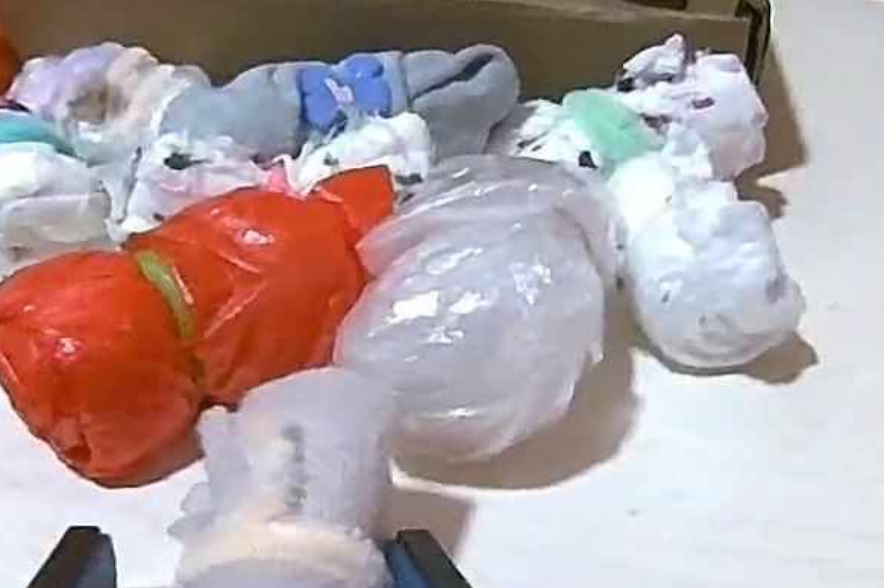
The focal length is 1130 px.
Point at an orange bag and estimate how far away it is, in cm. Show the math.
Position in the image: (111, 347)
Edge pixels: (11, 401), (364, 270)
Apparent span = √((364 - 11)² + (401 - 270)²) = 377 px
Actual span ≈ 6.1 cm
Distance from the camera = focal length · actual span / apparent span = 1130 · 6.1 / 377 = 18.3 cm
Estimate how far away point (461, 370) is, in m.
0.174
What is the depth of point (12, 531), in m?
0.183
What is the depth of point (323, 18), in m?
0.256
